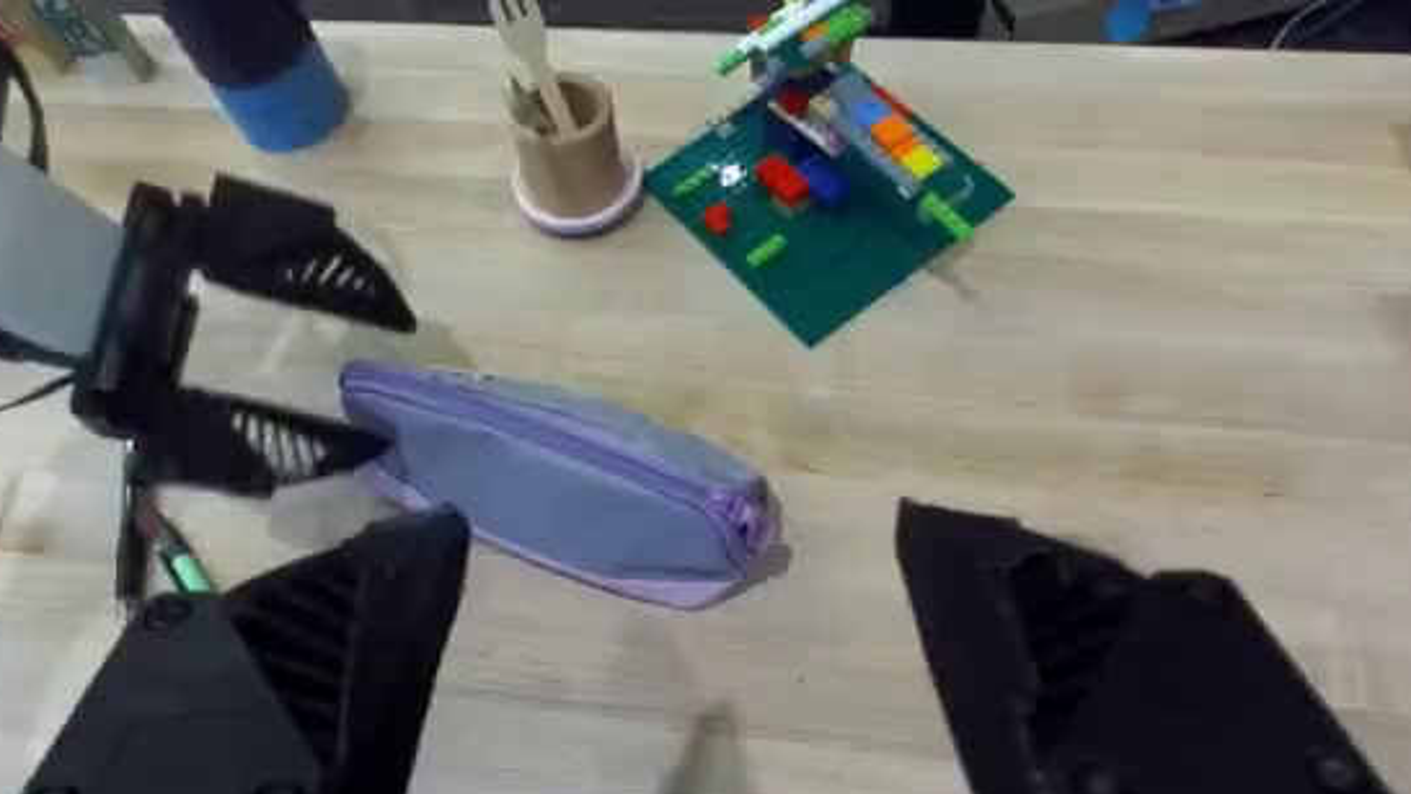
the bag at (587,490) length estimate	210 mm
